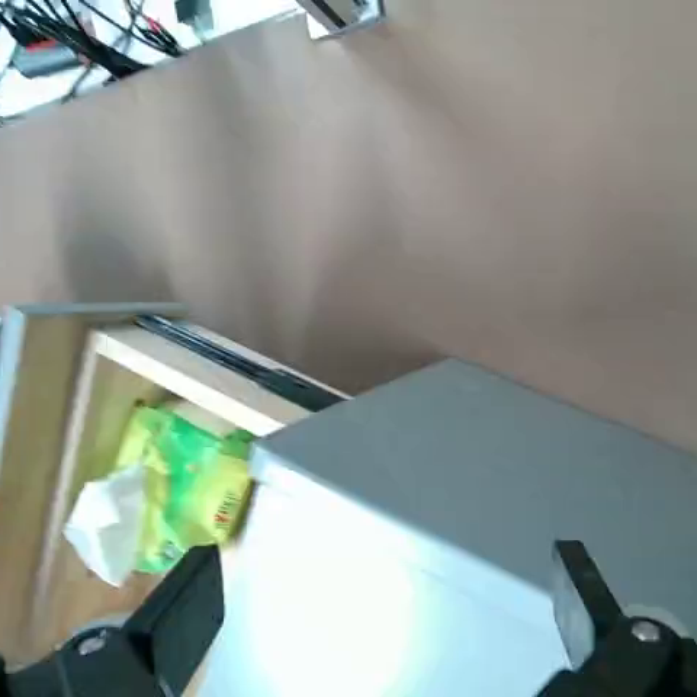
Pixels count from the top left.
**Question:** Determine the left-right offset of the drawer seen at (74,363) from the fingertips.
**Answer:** 24.0 cm left

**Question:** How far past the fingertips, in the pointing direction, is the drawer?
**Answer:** Roughly 24.4 cm

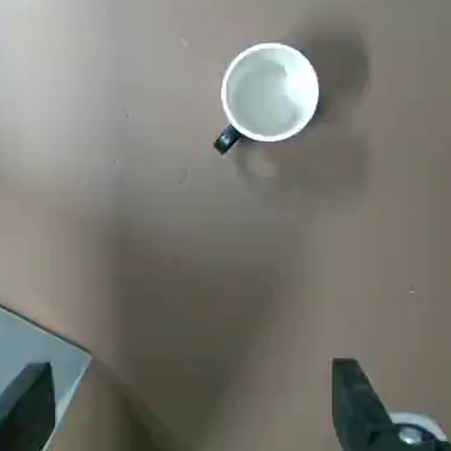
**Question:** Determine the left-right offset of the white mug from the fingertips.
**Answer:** 6.3 cm right

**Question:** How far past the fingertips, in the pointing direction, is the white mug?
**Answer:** Roughly 40.7 cm

